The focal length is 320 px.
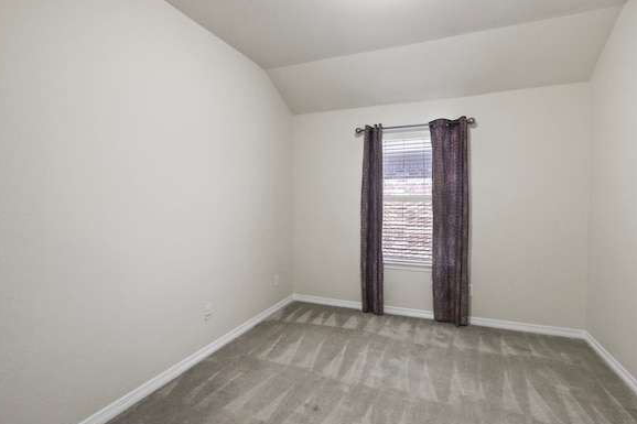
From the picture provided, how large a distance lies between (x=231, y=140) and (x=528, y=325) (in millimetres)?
3360

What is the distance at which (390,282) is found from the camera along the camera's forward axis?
3682 mm

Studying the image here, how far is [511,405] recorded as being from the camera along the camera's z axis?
6.70 ft

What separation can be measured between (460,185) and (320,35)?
6.47ft

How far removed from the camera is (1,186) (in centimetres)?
135

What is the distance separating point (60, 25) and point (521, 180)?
374cm

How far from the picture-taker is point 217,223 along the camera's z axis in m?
2.72

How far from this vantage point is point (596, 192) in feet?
9.27

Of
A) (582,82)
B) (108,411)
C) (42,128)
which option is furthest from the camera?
(582,82)

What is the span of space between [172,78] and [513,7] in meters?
2.52

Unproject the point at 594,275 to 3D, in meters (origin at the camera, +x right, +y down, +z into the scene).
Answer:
(2.40, 0.55, 2.87)

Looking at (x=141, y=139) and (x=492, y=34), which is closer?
(x=141, y=139)

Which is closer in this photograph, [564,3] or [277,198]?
[564,3]

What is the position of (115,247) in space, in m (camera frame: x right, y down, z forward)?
(-1.22, 0.21, 1.86)

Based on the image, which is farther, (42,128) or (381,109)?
(381,109)

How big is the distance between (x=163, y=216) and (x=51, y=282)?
767mm

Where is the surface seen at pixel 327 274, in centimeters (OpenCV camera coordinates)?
(11, 78, 396)

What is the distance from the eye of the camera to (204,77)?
253cm

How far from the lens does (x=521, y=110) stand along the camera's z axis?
3167mm

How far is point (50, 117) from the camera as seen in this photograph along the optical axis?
1.51 metres

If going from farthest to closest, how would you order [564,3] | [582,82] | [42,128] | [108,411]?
[582,82], [564,3], [108,411], [42,128]

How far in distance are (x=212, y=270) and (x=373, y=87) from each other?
2458mm

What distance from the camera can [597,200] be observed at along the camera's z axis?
2.80 m
